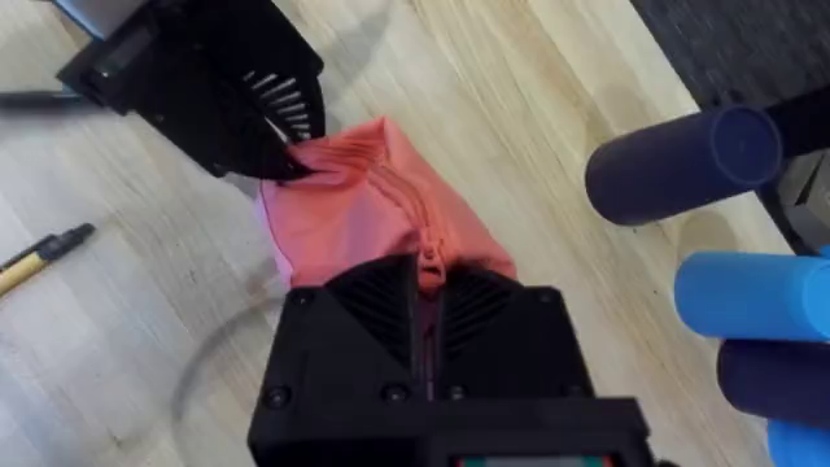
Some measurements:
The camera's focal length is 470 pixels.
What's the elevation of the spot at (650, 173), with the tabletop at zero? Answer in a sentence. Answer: Measured up from the tabletop, the spot at (650, 173) is at 6.7 cm.
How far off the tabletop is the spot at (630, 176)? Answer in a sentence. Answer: The spot at (630, 176) is 4.9 cm above the tabletop.
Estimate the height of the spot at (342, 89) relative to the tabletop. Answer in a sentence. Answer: Measured up from the tabletop, the spot at (342, 89) is at 0.0 cm.
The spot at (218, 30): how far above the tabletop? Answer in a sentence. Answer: Measured up from the tabletop, the spot at (218, 30) is at 15.8 cm.
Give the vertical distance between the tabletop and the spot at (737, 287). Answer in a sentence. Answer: The spot at (737, 287) is 5.7 cm above the tabletop.
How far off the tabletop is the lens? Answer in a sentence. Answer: The camera is 35.9 cm above the tabletop.
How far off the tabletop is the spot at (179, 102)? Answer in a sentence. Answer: Relative to the tabletop, the height of the spot at (179, 102) is 15.0 cm.
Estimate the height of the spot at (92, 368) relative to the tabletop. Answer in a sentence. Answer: The spot at (92, 368) is 0.0 cm above the tabletop.
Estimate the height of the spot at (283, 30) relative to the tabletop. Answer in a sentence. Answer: Measured up from the tabletop, the spot at (283, 30) is at 15.0 cm.
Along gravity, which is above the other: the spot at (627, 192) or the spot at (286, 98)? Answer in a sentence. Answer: The one that's higher is the spot at (286, 98).
